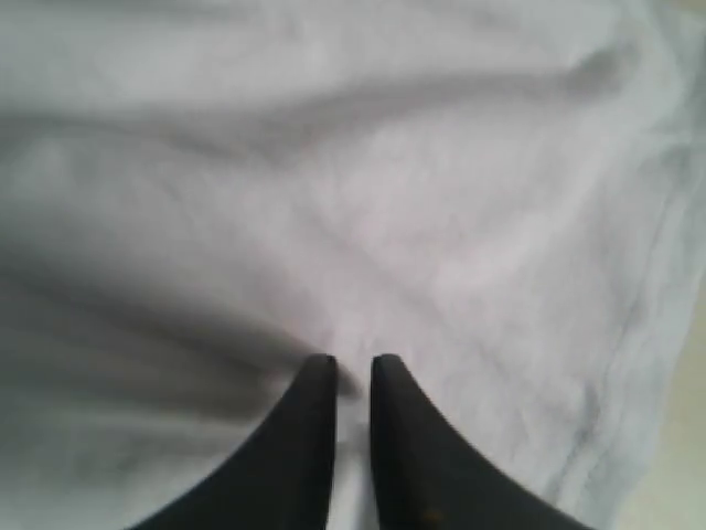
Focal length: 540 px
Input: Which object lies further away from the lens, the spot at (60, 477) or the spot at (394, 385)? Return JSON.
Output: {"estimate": "spot at (60, 477)"}
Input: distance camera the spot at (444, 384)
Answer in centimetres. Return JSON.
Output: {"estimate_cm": 15.4}
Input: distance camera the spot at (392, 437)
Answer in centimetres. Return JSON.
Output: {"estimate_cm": 9.7}
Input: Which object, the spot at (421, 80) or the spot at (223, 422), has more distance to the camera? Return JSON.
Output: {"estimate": "spot at (421, 80)"}
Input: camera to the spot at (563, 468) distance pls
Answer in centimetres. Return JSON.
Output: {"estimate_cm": 16.2}
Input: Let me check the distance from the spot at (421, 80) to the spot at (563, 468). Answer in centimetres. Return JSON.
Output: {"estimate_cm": 12.2}
